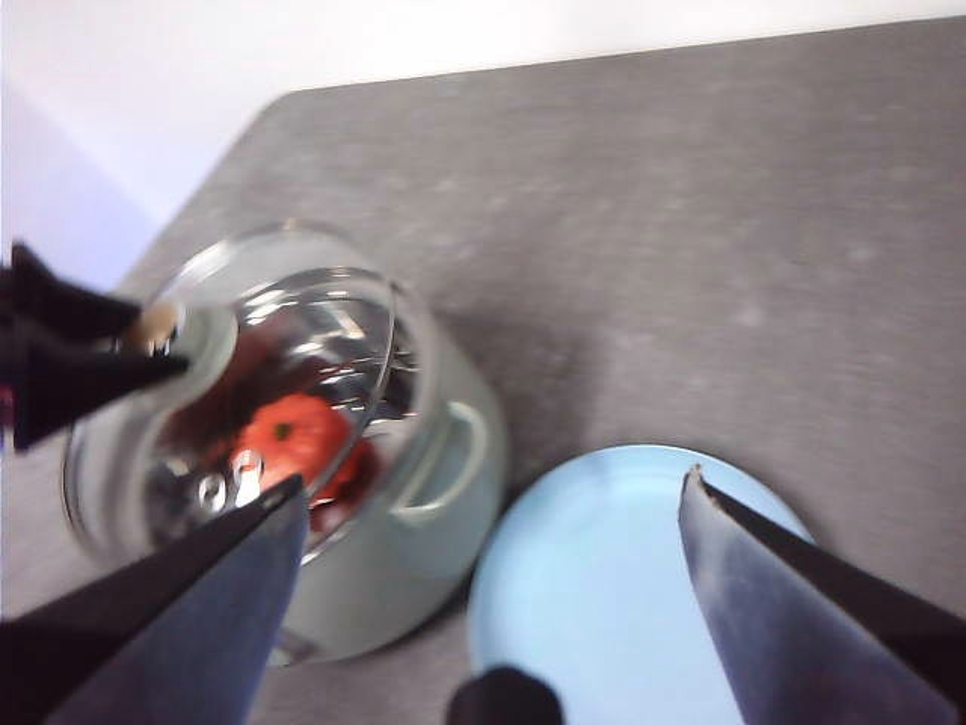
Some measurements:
Q: How far should I advance the hand so its fingertips are level with the lid at (227, 394) (cm)?
A: roughly 33.5 centimeters
Q: the move, not forward, that aims the claw at the plate at (604, 591) (cm)?
A: right: 6.7 centimeters / down: 20.7 centimeters
Q: Could you tell me the side and height adjustment to line the gripper up with the steamer at (439, 497) (cm)?
A: left: 2.8 centimeters / down: 12.0 centimeters
Q: How far should the hand move laterally to line up with the lid at (227, 394) (cm)?
A: left: 19.2 centimeters
Q: sideways move needed to align with the orange-red pumpkin at (295, 440) (cm)?
A: left: 12.8 centimeters
